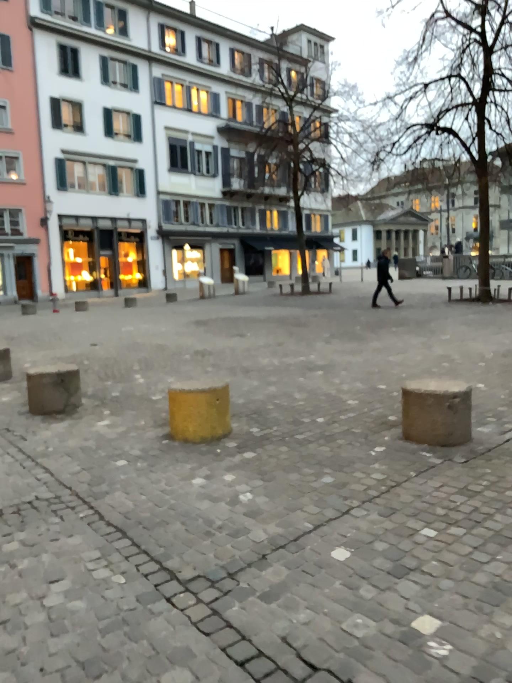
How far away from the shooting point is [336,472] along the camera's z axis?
3.66 m

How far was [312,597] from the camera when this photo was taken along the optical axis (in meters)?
2.33

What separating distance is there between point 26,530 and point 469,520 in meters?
2.32

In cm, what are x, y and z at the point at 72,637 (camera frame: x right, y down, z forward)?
(-68, 113, 212)

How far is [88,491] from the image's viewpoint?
359 centimetres

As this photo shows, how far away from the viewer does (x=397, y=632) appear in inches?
82.4

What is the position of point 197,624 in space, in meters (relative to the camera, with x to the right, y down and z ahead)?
(-0.22, 1.12, 2.20)

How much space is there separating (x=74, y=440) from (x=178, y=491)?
155 cm

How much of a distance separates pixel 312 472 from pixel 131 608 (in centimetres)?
164

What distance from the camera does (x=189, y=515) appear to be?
10.4ft

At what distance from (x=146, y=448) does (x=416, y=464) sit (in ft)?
6.45

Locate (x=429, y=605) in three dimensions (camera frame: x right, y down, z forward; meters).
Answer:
(0.68, 1.06, 2.23)

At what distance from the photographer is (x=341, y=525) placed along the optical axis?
293cm

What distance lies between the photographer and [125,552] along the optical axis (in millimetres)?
2775

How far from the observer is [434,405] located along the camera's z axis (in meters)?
4.03

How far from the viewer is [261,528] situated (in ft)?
9.71
